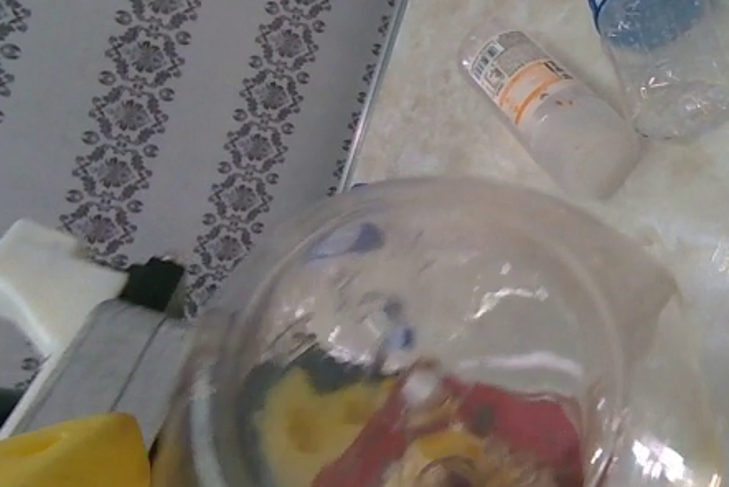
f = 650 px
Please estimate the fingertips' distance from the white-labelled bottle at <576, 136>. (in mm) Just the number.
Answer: 315
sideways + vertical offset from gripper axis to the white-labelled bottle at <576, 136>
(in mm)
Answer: right 70 / down 63
